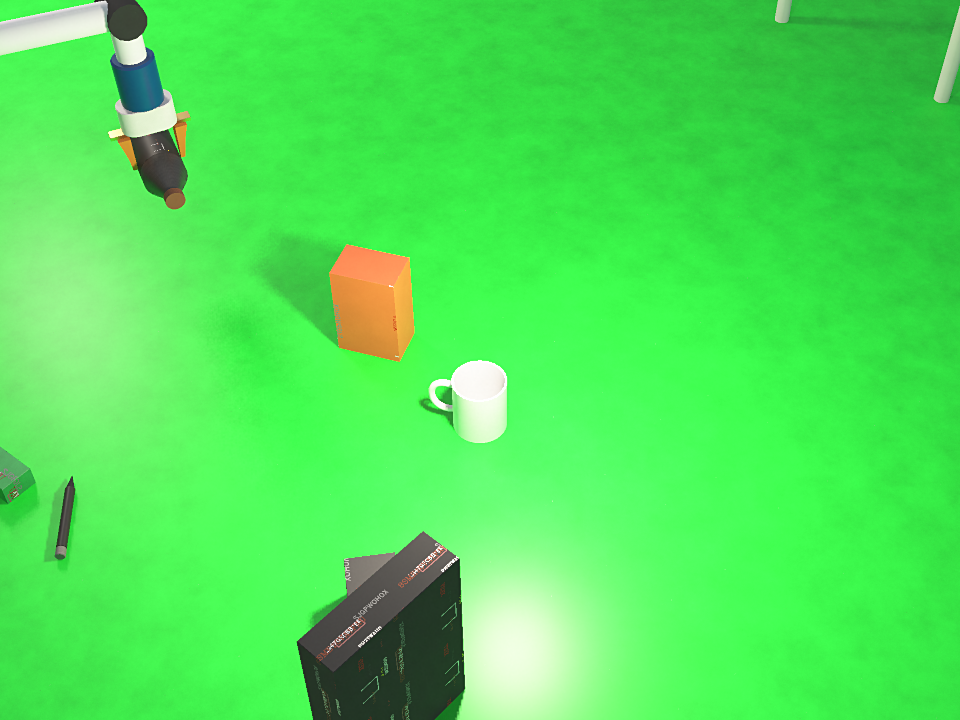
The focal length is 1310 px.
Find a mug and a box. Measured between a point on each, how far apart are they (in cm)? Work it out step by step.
Mug: pixel (476, 413), depth ≈ 184.7 cm
Box: pixel (373, 302), depth ≈ 193.0 cm
Offset in the image plane ≈ 22.1 cm
Depth offset = 193.0 − 184.7 = 8.3 cm
Total distance = √(offset in the image plane² + depth offset²) = √(22.1² + 8.3²) = 23.6 cm
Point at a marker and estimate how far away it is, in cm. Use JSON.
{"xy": [65, 521], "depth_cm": 178.8}
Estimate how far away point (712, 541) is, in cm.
176.8
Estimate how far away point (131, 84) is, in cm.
185.8
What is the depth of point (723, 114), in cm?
243.8
